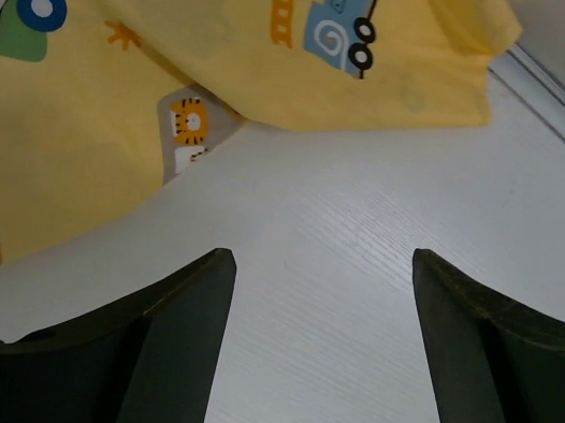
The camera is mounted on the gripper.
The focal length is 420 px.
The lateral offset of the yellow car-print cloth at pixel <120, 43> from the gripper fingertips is 0.094 m left.
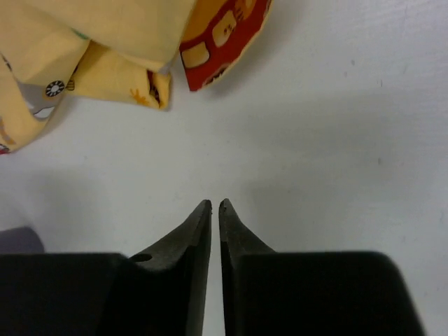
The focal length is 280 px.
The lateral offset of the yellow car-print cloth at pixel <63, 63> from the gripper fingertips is 0.111 m left.
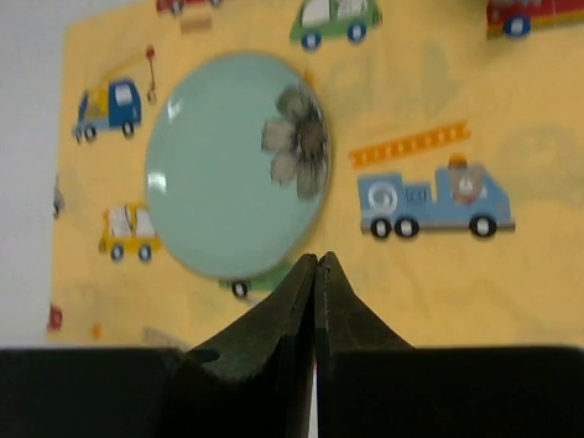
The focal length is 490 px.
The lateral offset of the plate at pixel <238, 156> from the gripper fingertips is 0.080 m left.
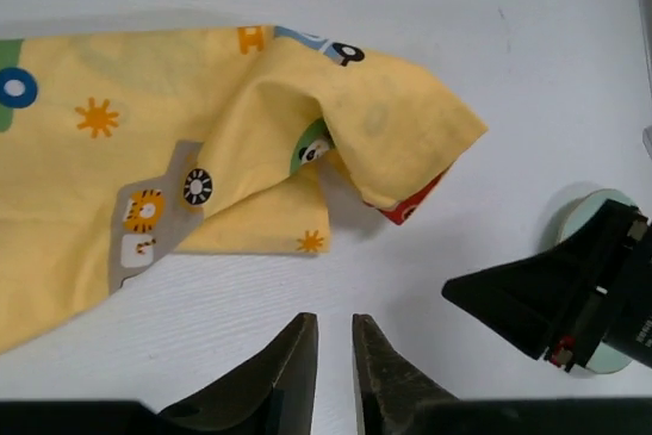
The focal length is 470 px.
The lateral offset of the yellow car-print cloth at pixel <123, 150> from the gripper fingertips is 0.127 m left.
